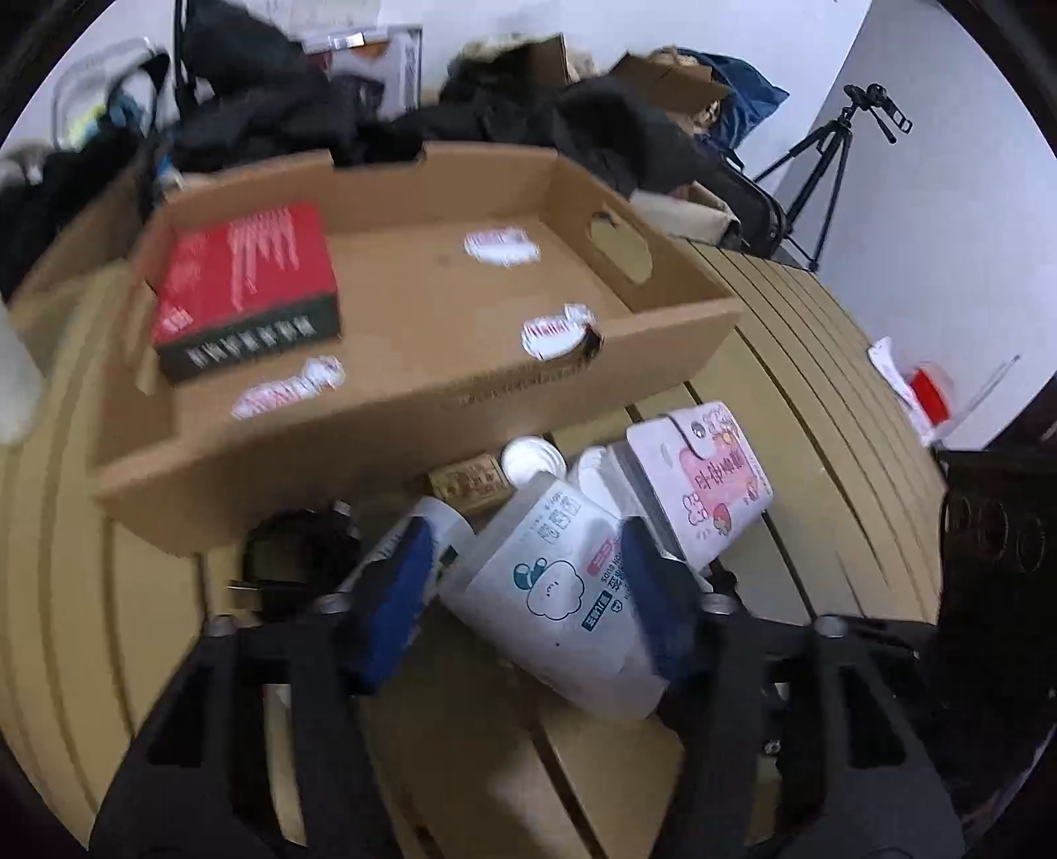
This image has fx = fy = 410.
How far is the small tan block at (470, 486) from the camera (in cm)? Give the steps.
Real size ≈ 2.3 cm
Opposite edges: (462, 462), (480, 513)
Apparent size = √((480 − 462)² + (513 − 462)²) = 54 px
Distance from the camera = focal length × real size / apparent size = 410 × 2.3 / 54 = 17.5 cm
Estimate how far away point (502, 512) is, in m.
0.137
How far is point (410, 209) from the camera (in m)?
0.270
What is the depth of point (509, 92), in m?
0.501
